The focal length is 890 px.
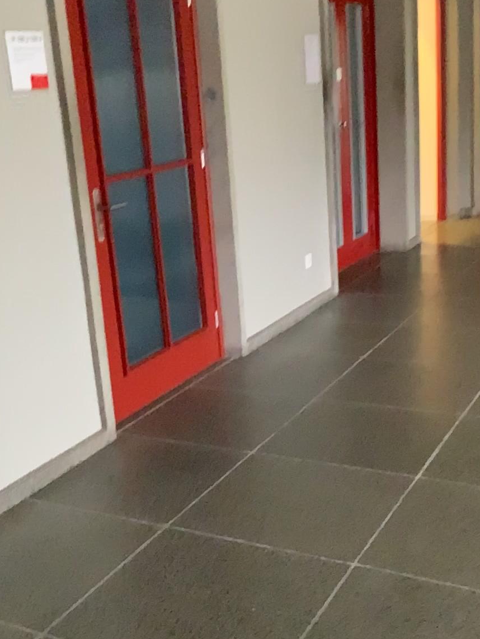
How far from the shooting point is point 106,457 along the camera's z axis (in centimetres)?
367

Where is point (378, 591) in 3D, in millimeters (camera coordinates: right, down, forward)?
(403, 793, 2600)

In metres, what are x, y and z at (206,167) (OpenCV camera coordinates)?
(-0.18, -0.79, 4.68)

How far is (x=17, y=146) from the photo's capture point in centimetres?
332

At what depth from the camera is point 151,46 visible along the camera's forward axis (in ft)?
13.9

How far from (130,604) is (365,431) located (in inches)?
57.9

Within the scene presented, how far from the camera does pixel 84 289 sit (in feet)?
12.2

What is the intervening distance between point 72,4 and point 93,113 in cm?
43

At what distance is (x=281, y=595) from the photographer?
2.61 metres

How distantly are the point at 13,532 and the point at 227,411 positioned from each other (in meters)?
1.29

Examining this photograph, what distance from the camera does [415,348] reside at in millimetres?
4782

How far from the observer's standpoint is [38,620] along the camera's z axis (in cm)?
254

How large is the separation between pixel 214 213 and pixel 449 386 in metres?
1.51

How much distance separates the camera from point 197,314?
4.74m

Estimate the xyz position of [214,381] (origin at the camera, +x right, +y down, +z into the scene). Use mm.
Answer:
(-129, 317, 4523)

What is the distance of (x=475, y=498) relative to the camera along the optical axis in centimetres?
312
